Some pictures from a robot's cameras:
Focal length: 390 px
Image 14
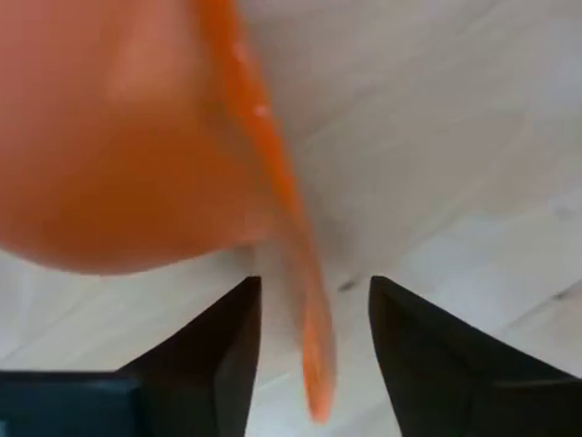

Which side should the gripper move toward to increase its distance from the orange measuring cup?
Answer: Right
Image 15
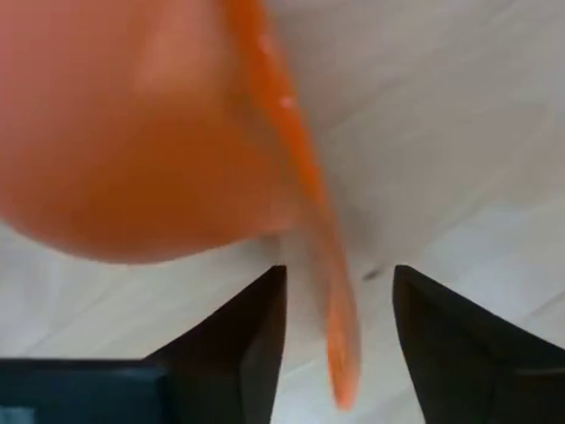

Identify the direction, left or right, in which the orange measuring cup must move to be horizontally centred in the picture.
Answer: Right
